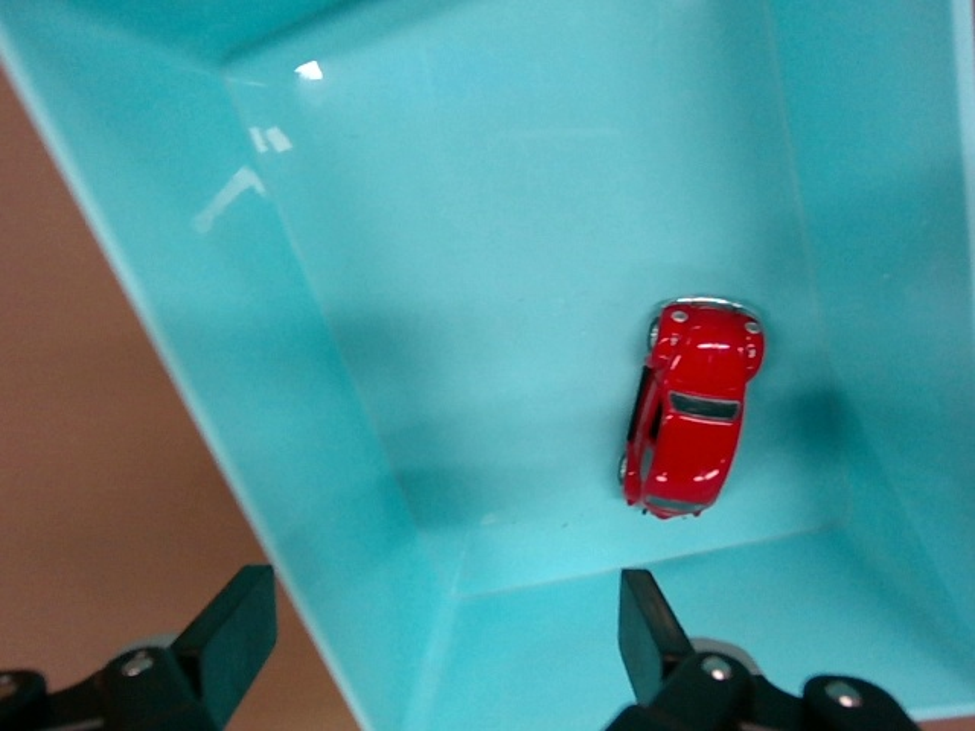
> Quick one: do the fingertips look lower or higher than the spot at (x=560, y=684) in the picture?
In the picture, the fingertips appear higher than the spot at (x=560, y=684).
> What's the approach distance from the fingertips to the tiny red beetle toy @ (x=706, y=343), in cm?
Around 9.2 cm to go.
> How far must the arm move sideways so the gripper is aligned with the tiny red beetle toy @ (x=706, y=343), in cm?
About 10.3 cm right, I think.
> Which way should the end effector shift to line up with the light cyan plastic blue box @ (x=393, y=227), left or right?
Left, judging by the image.
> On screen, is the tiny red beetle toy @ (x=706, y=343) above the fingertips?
Yes.
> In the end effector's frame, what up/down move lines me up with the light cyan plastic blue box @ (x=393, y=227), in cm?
The gripper should go 11.1 cm up.
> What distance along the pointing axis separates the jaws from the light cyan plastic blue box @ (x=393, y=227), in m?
Approximately 0.118 m.
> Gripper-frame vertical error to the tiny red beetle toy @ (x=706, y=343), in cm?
You'd move 6.0 cm up.
